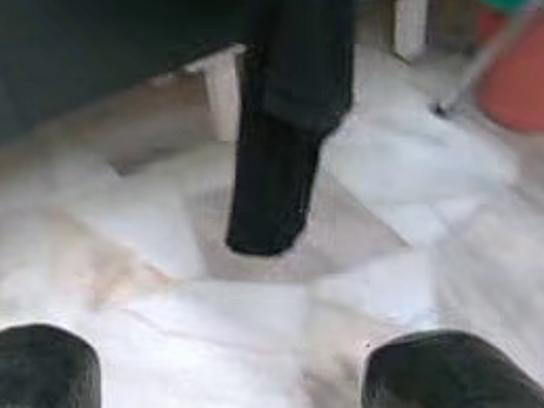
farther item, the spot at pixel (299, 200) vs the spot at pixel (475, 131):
The spot at pixel (475, 131).
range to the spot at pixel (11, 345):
89 mm.
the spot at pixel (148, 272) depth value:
1237 mm.
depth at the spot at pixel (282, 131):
906 mm.
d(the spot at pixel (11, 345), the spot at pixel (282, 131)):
823 mm.
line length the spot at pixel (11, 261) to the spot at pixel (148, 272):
227 mm.
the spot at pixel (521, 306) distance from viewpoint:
1139 mm.
